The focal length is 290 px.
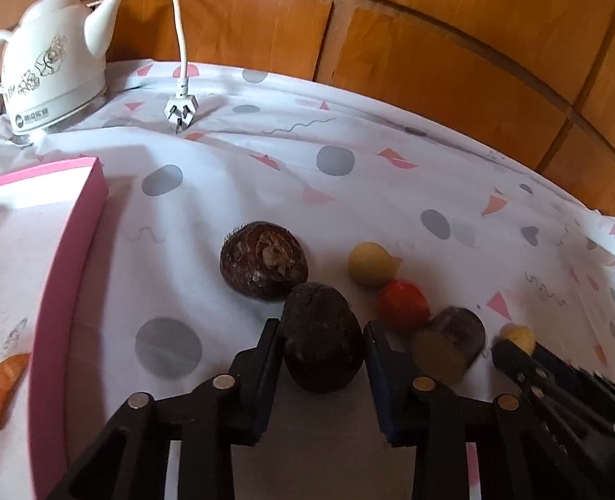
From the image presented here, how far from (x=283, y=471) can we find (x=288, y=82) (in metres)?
0.355

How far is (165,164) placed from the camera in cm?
18.5

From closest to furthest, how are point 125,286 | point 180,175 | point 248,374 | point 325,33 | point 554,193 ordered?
point 248,374 → point 125,286 → point 180,175 → point 325,33 → point 554,193

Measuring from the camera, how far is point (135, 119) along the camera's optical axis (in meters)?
0.237

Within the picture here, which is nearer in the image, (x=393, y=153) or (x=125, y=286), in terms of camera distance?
(x=125, y=286)

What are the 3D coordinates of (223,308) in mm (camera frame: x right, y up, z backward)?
(-41, -28, -134)

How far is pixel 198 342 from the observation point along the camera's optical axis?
0.390ft

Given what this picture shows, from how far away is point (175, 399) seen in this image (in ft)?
0.233

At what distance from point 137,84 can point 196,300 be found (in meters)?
0.338

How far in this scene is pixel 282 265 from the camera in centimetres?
13.7

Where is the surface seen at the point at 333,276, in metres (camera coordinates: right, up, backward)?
(0.015, -0.015, -0.166)

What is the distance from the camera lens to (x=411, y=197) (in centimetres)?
23.5

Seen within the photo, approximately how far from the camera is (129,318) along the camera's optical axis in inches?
4.55

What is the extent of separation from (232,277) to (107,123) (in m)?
0.241

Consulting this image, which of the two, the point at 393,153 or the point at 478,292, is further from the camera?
the point at 393,153

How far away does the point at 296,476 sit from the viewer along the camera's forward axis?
9.0 centimetres

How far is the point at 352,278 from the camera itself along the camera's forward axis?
16.8cm

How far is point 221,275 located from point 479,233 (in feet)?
0.742

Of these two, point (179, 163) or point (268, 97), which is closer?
point (179, 163)

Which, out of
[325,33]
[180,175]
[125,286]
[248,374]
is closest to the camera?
[248,374]

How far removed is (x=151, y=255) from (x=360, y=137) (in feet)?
0.771

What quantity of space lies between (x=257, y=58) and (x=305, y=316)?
349 mm

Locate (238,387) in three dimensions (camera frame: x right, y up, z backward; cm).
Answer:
(-2.1, -4.0, -7.6)
